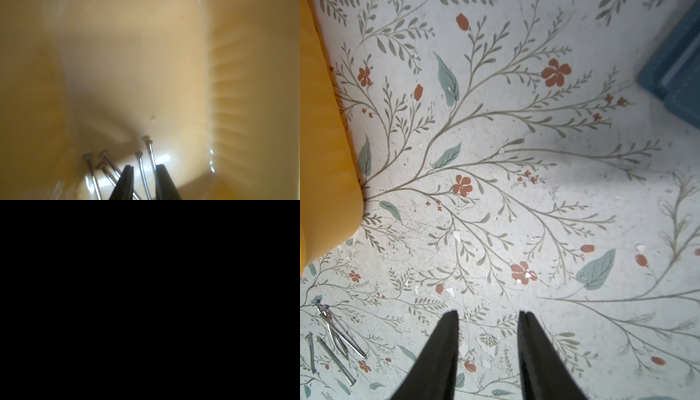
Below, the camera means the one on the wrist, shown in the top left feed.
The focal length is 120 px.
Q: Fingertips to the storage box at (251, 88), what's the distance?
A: Estimated at 10.6 centimetres.
